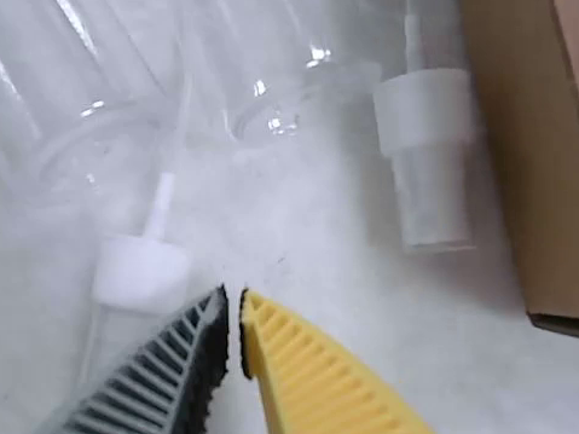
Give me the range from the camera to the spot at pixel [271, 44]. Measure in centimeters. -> Its depth is about 18.5 cm.
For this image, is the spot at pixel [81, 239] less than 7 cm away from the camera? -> Nope
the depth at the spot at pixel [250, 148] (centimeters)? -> Around 18.2 cm.
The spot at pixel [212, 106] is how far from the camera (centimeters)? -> Estimated at 18.3 cm.
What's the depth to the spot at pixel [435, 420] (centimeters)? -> Estimated at 17.5 cm.
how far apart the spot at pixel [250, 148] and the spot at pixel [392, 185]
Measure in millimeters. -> It's about 49 mm.
